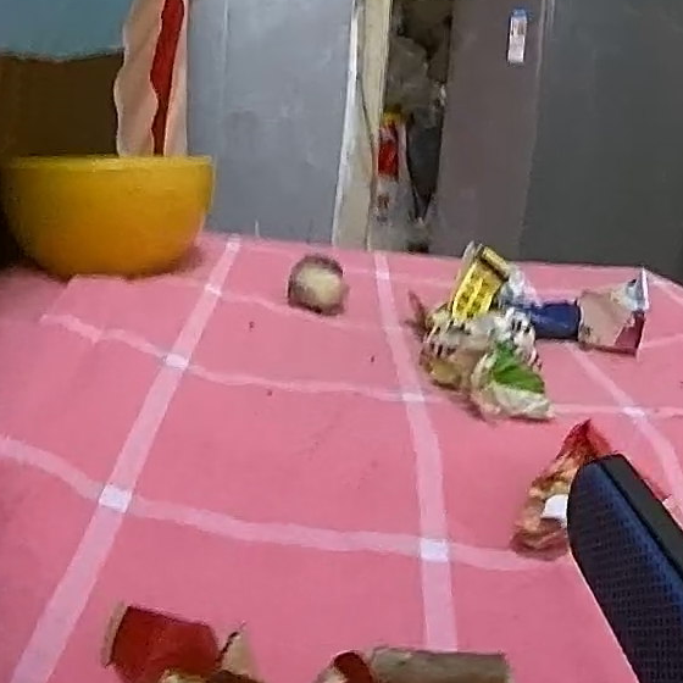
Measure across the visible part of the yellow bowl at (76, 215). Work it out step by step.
Actual size ≈ 11.8 cm
Edges: (6, 217), (204, 217)
Size in the image = 204 - 6 = 198 px
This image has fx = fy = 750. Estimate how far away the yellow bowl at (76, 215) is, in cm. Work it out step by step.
Distance = focal length * actual size / size in the image = 750 * 11.8 / 198 = 44.7 cm
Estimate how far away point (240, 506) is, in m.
0.24
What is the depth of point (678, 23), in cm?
122.6
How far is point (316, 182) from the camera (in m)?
0.94
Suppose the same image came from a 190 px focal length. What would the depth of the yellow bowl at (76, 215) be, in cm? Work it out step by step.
Distance = focal length * actual size / size in the image = 190 * 11.8 / 198 = 11.3 cm
